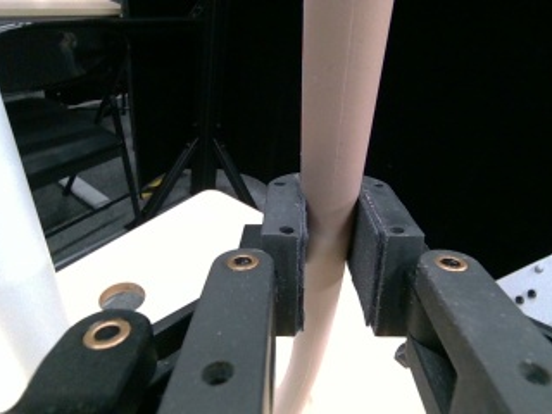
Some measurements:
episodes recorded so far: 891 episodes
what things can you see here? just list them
gripper, beige tube, white table, dark chair, black curtain
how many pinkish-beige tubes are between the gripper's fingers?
there's one pinkish-beige tube between the fingers.
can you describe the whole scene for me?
a black gripper has its two fingers on either side of an upright pinkish-beige tube, above a white surface. there's a pale white column-like thing at the left edge. behind it all are a dark chair, some black metal legs and a black backdrop.
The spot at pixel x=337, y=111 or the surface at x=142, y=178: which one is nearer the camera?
the spot at pixel x=337, y=111
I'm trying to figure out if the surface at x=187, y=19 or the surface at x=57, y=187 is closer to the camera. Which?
the surface at x=187, y=19
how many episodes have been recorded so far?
891 episodes have been recorded so far.
